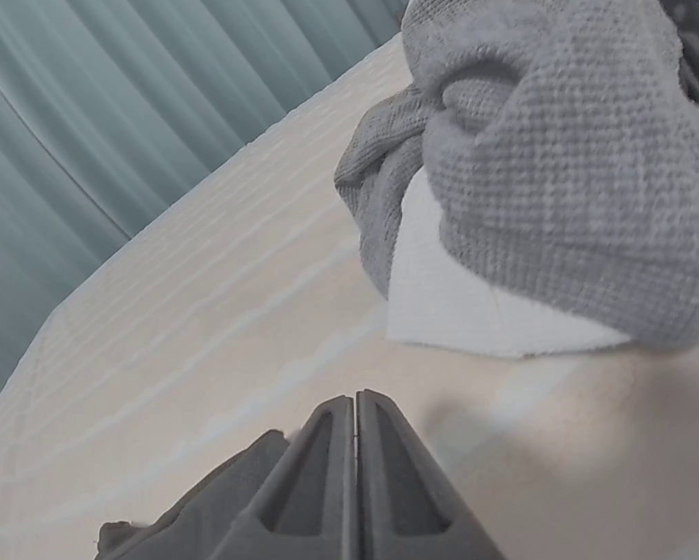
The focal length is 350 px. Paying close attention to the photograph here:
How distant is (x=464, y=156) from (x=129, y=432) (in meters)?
0.28

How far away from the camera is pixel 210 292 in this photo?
32.3cm

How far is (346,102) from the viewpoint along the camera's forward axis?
22.58 inches

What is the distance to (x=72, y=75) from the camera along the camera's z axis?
35.43 inches

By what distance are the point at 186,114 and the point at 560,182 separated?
1312 mm

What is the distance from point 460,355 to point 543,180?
0.274ft

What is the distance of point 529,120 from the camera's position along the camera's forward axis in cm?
7.1

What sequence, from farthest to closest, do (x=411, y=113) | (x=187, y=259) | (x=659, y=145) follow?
1. (x=187, y=259)
2. (x=411, y=113)
3. (x=659, y=145)

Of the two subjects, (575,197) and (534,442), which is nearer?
(575,197)

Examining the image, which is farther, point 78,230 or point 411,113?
point 78,230

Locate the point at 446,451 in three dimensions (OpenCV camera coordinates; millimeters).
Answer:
(33, 60, 117)

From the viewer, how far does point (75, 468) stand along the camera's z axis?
240 mm

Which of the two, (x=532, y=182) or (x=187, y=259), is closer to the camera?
(x=532, y=182)

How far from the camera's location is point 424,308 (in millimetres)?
133

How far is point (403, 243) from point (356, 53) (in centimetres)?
127.9

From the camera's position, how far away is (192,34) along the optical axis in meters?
0.96

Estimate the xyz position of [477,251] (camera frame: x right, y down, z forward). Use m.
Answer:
(0.037, -0.007, 0.098)

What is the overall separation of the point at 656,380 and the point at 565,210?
0.07 metres

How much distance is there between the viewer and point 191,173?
47.02 inches

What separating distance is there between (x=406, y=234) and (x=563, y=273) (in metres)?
0.07

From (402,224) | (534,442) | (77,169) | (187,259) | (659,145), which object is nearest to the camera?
(659,145)

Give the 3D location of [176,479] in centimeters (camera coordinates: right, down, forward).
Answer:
(-9.3, 11.2, 17.5)

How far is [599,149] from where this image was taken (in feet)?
0.21
